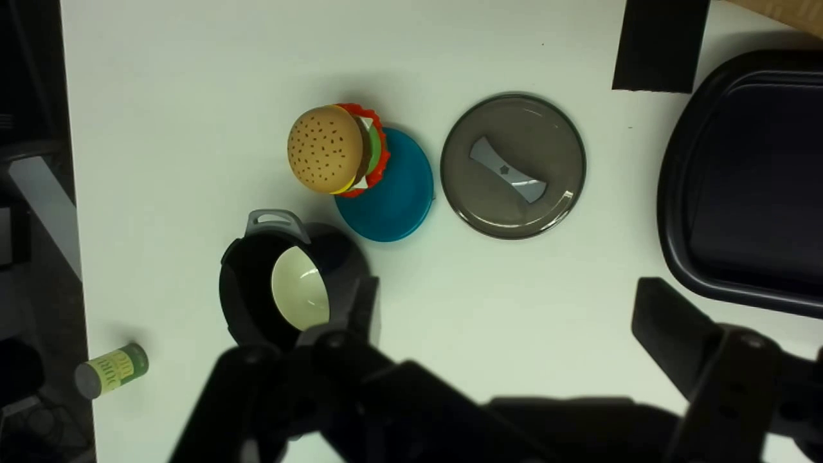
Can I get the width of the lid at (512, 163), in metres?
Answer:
0.113 m
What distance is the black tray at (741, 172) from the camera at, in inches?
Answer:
12.4 in
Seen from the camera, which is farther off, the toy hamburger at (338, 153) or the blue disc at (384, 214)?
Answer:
The blue disc
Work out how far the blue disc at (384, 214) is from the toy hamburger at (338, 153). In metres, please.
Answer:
0.080 m
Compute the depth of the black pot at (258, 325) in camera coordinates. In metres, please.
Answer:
0.426 m
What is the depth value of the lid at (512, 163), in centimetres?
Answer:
37.4 cm
